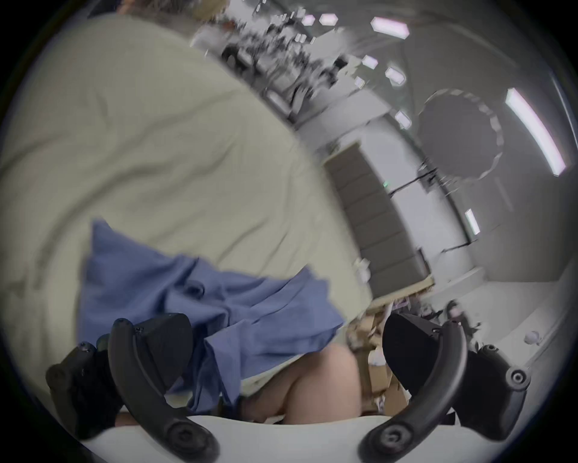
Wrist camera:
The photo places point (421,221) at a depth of 5.74 m.
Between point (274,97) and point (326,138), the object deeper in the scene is point (326,138).
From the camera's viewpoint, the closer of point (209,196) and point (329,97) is point (209,196).
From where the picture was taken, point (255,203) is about 0.34 m away.
